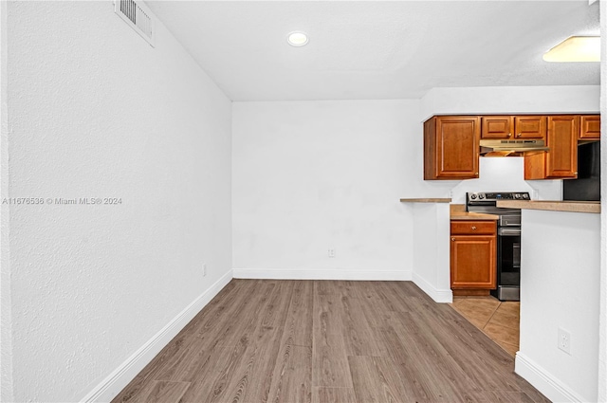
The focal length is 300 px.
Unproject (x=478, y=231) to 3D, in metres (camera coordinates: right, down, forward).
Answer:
(2.01, 0.35, 3.40)

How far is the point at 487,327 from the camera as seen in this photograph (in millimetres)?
2613

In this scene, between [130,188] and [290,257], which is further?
[290,257]

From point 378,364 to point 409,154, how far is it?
2879mm

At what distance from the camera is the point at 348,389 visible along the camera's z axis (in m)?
1.74

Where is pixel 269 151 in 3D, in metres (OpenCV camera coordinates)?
(-0.47, -0.71, 4.18)

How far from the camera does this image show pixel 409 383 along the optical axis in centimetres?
180

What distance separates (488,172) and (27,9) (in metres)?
4.66

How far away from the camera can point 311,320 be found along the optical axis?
106 inches

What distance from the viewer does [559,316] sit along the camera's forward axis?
162 cm

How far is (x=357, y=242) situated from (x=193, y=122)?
8.44ft

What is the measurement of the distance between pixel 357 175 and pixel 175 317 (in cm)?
277

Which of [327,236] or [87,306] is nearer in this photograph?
[87,306]

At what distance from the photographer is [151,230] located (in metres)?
2.09

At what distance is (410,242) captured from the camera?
4090 millimetres

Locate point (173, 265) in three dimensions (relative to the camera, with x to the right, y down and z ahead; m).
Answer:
(-1.06, 0.52, 2.40)

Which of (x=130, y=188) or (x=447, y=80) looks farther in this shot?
(x=447, y=80)

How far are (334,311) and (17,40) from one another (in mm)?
2857

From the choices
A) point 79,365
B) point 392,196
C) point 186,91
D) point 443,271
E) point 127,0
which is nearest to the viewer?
point 79,365

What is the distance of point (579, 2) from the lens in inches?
79.7

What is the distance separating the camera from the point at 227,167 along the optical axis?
3.95m

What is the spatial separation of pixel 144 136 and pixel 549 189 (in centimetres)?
488

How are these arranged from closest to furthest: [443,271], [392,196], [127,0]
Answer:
1. [127,0]
2. [443,271]
3. [392,196]
